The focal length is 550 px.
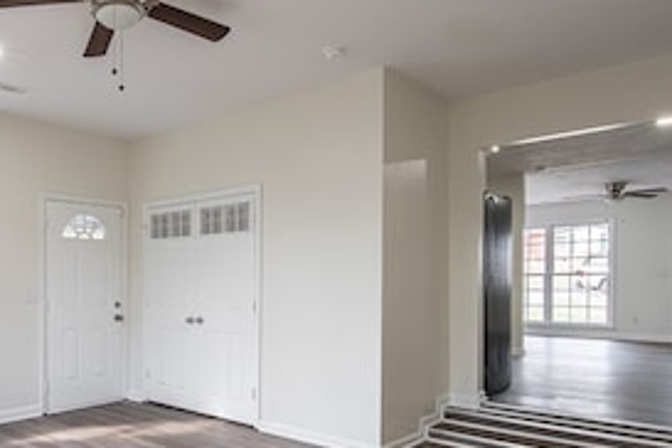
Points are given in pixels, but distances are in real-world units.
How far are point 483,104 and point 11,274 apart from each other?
441cm

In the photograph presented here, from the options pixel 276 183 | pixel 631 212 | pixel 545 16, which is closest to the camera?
pixel 545 16

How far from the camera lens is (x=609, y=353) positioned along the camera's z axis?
955cm

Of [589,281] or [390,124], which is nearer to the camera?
[390,124]

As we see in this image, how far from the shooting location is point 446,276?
5.30m

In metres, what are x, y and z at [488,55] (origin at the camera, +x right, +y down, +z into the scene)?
(0.92, -1.11, 4.40)

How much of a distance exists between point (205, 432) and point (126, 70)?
301cm

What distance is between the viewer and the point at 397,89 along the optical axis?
4.57 metres

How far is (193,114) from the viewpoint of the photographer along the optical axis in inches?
202

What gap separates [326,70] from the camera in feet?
14.3

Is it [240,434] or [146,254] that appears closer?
[240,434]

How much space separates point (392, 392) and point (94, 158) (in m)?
3.71

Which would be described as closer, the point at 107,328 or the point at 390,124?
the point at 390,124

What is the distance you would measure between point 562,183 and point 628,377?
3.68m

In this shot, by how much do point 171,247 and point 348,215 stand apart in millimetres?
2054

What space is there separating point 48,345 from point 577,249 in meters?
10.5

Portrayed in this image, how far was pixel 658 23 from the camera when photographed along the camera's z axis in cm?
412

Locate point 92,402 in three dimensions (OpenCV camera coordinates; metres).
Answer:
(-2.54, 1.86, 5.13)

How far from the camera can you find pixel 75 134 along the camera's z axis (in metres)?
5.26

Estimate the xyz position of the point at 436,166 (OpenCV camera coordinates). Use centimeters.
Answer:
(73, -44, 520)

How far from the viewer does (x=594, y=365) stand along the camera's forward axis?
8163mm

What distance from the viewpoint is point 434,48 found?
4160 mm

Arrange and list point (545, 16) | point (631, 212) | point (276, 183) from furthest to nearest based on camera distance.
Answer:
point (631, 212) → point (276, 183) → point (545, 16)
